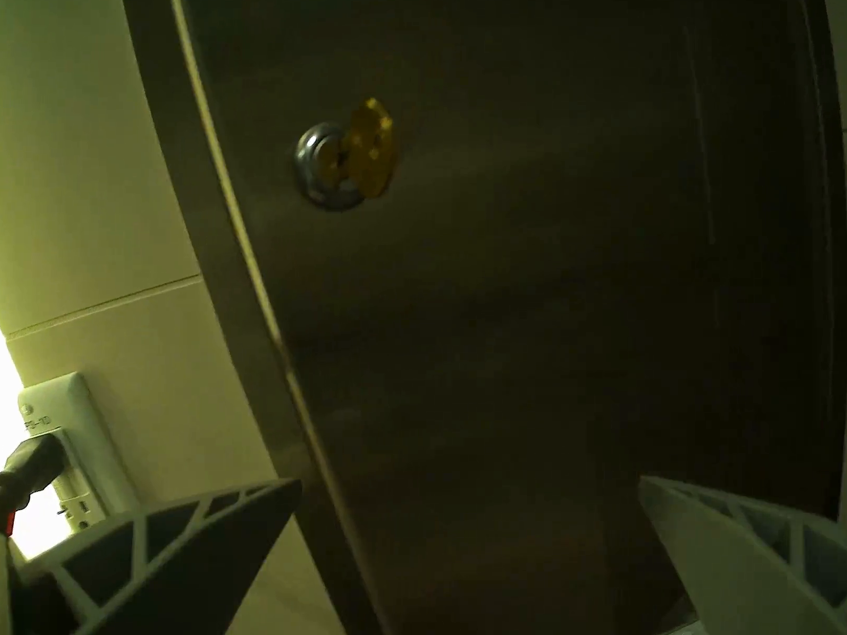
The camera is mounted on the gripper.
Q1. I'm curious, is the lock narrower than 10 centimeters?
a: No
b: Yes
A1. b

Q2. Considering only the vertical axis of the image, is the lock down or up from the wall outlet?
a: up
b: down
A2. a

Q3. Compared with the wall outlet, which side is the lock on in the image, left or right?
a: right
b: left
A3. a

